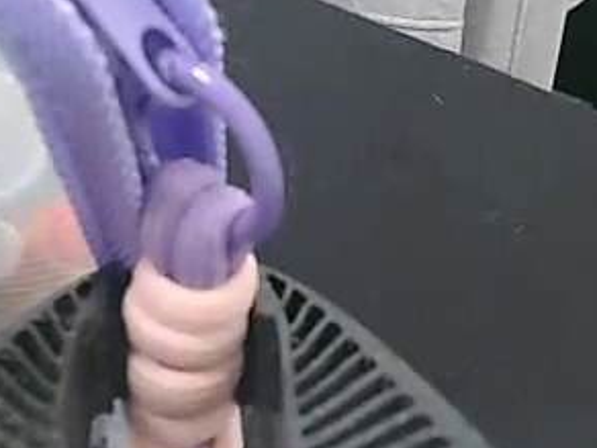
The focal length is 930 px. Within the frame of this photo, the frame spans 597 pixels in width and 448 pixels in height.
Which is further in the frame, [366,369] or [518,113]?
[518,113]

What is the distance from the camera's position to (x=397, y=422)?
100 millimetres

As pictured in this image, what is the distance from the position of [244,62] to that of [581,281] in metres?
0.153

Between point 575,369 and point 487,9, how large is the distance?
513 mm

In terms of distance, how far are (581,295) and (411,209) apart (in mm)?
62

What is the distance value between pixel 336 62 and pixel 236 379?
27.1 centimetres

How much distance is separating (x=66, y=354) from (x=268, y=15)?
30.8 centimetres

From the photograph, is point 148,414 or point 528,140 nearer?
point 148,414

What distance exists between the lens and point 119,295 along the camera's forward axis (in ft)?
0.404

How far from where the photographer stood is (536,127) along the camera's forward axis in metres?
0.373

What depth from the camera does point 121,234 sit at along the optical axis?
12.3cm

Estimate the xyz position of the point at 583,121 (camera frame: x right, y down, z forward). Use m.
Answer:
(0.115, -0.042, 0.382)

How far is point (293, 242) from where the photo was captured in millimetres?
316

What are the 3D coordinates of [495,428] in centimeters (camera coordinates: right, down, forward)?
(5.7, 5.9, 28.2)

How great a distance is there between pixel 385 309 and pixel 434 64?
5.17 inches

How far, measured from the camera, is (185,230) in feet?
0.384

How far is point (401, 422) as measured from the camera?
0.100 meters

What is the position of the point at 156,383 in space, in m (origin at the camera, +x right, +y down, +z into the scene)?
(-0.019, 0.021, 0.123)

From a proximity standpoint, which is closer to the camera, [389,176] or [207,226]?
[207,226]

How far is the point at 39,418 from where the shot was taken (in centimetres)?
9.9

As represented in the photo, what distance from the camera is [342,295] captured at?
305 mm
